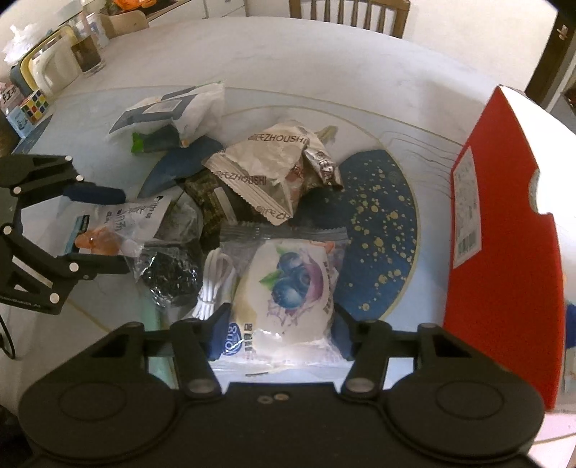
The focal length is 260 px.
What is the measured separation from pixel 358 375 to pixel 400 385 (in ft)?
0.038

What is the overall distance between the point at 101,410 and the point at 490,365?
10.0cm

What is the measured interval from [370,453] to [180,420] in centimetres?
3.8

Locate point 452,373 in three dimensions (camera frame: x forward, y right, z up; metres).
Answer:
(0.054, 0.045, -0.034)

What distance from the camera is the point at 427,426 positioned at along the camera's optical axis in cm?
3.8

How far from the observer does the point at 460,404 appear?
41 millimetres

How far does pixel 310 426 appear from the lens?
0.141 feet

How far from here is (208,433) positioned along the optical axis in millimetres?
40

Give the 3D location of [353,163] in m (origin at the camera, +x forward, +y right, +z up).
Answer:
(0.206, 0.059, 0.070)

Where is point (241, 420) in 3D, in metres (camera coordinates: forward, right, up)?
(0.044, -0.009, -0.035)

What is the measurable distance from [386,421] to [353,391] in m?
0.012

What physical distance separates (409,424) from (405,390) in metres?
0.012

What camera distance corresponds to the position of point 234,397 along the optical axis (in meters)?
0.052

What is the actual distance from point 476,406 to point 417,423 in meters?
0.016

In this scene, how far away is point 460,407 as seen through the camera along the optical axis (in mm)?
40

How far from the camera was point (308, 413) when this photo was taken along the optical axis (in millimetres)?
47

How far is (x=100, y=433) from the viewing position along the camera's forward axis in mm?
32

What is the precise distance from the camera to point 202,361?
0.066m
